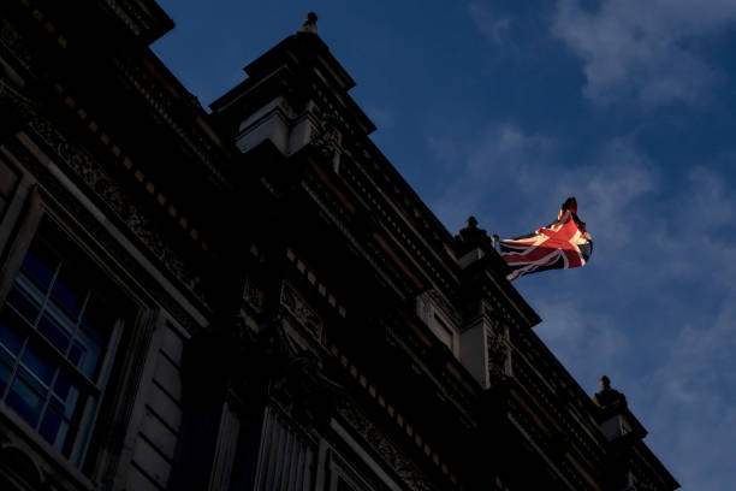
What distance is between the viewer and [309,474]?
16.4m

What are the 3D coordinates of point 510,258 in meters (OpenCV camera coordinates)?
(3.43, 0.30, 30.95)

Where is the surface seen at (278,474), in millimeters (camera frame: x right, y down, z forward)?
(-1071, 2739, 15383)

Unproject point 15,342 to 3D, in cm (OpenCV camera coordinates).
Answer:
(-381, 104, 1388)

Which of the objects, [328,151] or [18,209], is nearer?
[18,209]

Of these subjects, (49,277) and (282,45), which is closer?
(49,277)

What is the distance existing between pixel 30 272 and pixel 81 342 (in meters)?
0.99

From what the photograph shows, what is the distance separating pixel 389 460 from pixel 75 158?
20.7ft

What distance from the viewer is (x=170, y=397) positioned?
15320 millimetres

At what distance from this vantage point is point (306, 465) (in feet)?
53.1

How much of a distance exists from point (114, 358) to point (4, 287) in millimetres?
1929

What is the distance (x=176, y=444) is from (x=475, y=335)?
500 inches

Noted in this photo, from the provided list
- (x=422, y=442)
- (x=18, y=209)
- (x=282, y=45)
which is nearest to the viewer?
(x=18, y=209)

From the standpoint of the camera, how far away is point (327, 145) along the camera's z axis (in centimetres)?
2366

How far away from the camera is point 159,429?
581 inches

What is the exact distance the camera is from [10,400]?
521 inches

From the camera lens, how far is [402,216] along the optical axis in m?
27.5

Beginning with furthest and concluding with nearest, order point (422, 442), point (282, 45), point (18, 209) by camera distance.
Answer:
point (282, 45), point (422, 442), point (18, 209)

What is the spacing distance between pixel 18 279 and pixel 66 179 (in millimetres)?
1720

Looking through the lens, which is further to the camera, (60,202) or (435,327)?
(435,327)

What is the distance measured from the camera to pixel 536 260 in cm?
3112

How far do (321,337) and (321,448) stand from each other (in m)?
2.20

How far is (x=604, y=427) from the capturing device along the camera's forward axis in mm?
29828
